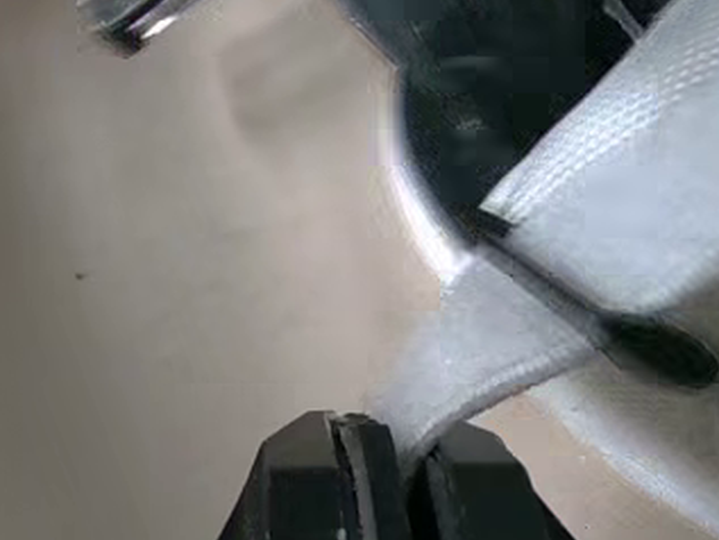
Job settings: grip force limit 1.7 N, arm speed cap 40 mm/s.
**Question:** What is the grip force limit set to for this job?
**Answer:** 1.7 N

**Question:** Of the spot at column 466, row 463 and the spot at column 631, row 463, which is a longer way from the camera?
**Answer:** the spot at column 631, row 463

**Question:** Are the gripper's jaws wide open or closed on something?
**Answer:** Closed on white fabric

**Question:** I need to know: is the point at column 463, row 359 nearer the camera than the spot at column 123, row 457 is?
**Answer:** yes

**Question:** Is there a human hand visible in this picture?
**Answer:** No, none is visible

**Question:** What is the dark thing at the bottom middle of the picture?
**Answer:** The gripper's fingers

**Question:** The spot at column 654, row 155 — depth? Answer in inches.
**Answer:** approximately 3.6 inches

